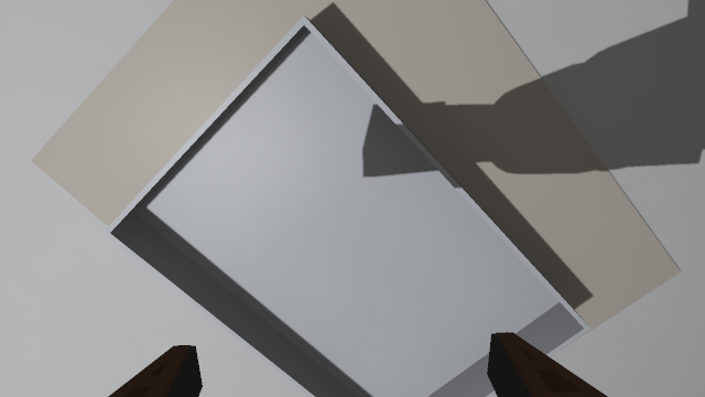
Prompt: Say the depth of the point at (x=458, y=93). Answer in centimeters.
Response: approx. 23 cm

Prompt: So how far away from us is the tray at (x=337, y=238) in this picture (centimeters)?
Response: approx. 26 cm

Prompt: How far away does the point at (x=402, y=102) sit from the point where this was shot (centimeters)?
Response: approx. 23 cm

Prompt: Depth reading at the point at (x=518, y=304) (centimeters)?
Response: approx. 27 cm

